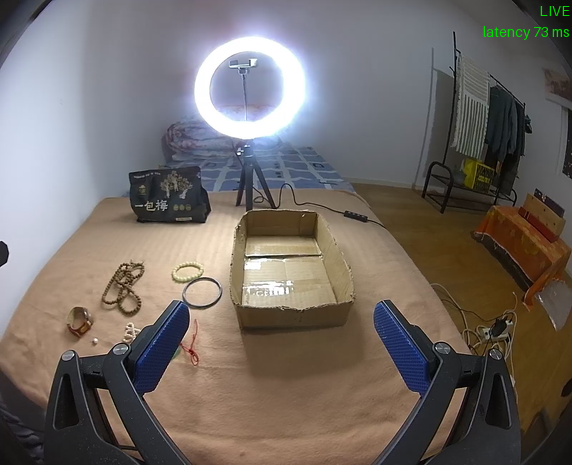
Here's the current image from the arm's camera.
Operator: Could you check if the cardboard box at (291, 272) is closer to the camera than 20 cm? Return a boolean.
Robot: False
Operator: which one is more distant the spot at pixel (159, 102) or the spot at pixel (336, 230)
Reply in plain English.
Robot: It would be the spot at pixel (159, 102).
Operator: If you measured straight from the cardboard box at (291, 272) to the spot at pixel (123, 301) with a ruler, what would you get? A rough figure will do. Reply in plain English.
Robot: Around 32 cm.
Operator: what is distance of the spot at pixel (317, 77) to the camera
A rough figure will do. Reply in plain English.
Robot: The spot at pixel (317, 77) sits about 136 cm away.
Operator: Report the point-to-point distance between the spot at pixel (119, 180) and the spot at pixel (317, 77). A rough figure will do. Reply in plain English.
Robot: I'd say 153 cm.
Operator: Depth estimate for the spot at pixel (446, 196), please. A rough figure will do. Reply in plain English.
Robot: The camera is 141 cm from the spot at pixel (446, 196).
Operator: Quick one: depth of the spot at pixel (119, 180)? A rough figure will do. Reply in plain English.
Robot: Approximately 75 cm.
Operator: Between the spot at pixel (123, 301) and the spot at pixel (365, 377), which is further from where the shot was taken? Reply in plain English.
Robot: The spot at pixel (123, 301) sits farther back.
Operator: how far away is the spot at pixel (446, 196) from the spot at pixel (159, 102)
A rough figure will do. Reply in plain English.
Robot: Somewhere around 217 cm.
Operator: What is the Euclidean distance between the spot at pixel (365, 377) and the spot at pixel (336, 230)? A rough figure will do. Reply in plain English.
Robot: Roughly 37 cm.
